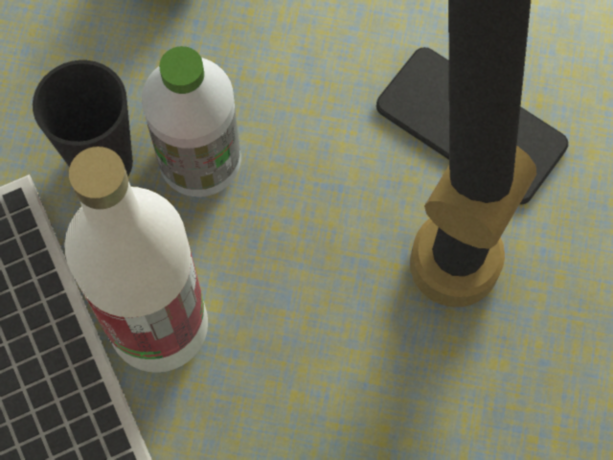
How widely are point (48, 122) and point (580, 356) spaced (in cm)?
43.7

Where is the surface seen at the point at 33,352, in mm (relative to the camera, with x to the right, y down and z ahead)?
(-204, 91, 934)

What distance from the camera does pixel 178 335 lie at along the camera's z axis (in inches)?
34.59

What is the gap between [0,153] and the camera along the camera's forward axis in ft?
3.305

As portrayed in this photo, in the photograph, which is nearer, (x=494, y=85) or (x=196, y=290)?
(x=494, y=85)

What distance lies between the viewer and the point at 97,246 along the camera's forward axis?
29.09 inches

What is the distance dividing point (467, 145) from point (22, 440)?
40.5 centimetres

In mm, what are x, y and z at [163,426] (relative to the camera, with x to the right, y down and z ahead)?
(-107, 146, 932)

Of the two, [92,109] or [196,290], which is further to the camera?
[92,109]

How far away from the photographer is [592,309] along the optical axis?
3.160 ft

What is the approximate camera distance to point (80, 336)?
3.087ft

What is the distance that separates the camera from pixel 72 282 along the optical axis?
0.956 m

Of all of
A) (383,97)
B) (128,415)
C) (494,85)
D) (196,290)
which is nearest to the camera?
(494,85)

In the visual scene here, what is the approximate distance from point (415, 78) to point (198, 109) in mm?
222

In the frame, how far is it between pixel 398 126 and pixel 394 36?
0.083m

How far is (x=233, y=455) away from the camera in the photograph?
925 millimetres

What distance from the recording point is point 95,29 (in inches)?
41.19
